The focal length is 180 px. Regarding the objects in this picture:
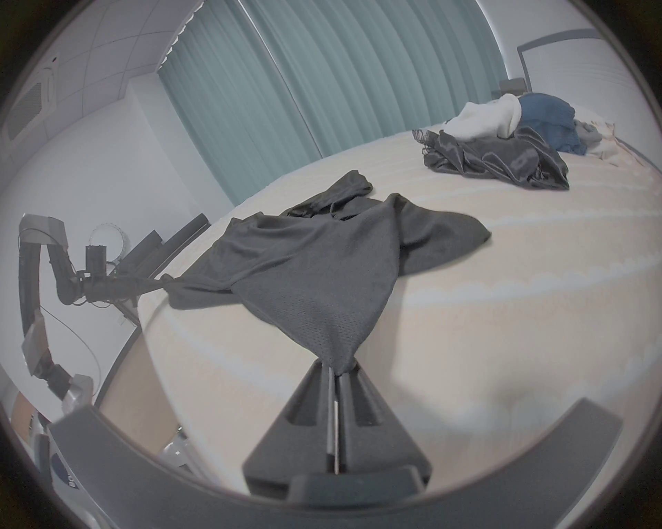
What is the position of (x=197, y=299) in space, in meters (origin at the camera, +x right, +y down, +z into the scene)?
(-0.207, 0.055, 0.236)

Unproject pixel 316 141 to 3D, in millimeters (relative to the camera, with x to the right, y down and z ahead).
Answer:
(-130, -1144, 1454)

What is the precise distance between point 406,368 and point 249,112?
223.6cm

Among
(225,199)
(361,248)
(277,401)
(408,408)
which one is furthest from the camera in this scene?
(225,199)

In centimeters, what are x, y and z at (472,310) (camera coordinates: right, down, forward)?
(8.5, 2.8, 8.8)

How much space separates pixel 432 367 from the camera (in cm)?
7.7

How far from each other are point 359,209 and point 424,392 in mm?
199

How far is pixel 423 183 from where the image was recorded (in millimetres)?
241

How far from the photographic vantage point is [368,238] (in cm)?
15.1

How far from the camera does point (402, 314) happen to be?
0.356ft

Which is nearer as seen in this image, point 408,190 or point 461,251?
point 461,251

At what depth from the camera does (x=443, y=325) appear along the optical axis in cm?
9.1

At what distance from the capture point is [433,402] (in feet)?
0.21

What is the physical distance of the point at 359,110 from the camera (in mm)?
1150

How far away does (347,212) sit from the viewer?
0.23 metres

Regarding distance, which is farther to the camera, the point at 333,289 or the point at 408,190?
the point at 408,190

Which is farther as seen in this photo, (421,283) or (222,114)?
(222,114)

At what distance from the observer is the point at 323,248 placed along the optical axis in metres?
0.18

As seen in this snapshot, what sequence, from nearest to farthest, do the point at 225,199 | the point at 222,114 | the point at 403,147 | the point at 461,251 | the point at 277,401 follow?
the point at 277,401, the point at 461,251, the point at 403,147, the point at 222,114, the point at 225,199

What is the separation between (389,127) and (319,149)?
26.28 inches

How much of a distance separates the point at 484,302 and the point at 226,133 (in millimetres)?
2541

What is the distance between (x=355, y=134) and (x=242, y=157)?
4.482 ft

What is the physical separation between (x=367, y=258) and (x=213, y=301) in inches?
8.56
